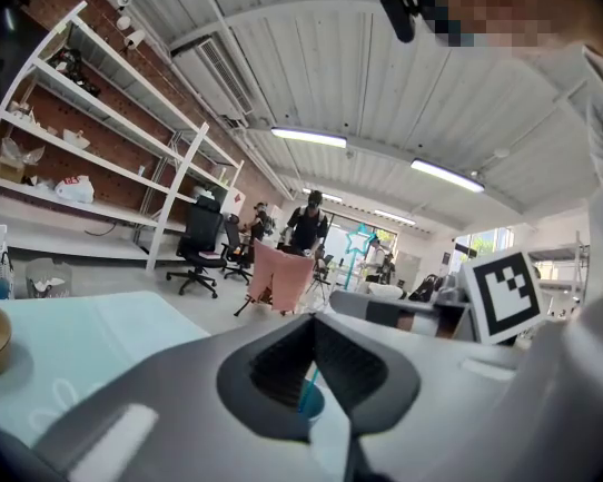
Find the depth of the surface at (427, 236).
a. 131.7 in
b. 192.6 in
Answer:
b
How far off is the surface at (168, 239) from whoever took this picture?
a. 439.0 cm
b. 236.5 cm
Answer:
b
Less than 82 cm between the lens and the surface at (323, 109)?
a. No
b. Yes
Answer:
a
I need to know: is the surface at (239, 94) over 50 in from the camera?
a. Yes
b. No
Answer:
a
